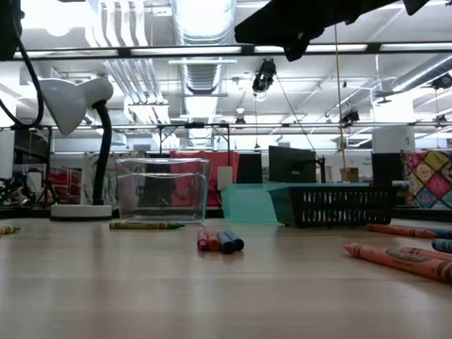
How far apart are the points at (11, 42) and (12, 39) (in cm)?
0.4
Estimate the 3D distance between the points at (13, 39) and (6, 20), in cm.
2.1
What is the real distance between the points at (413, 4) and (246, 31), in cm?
19.4
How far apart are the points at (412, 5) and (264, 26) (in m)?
0.175
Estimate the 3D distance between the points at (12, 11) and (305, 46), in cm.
37.0
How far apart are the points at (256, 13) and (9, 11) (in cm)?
28.2
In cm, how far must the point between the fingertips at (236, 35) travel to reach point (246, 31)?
1.8
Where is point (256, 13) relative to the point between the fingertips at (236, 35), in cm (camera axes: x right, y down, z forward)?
2.0, -1.6, -2.1
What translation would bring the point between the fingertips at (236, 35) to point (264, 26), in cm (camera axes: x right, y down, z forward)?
2.8, 0.0, -2.4
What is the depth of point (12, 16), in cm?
35.1
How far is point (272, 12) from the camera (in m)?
0.359
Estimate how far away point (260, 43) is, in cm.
39.5
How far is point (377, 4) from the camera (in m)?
0.355
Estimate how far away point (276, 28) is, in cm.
35.5
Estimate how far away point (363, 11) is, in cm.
36.2
